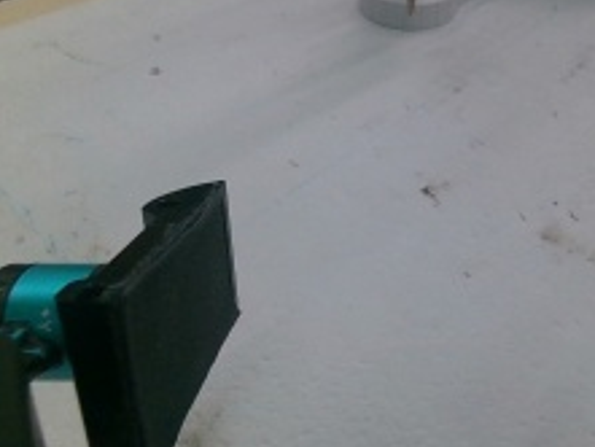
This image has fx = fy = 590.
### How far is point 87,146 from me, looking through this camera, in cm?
26.4 centimetres.

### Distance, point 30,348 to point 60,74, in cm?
25.4 centimetres.

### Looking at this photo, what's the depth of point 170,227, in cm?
9.0 centimetres.

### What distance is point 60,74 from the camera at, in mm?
304 millimetres.

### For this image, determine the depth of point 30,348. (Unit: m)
0.080 metres.

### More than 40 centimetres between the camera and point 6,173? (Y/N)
N.

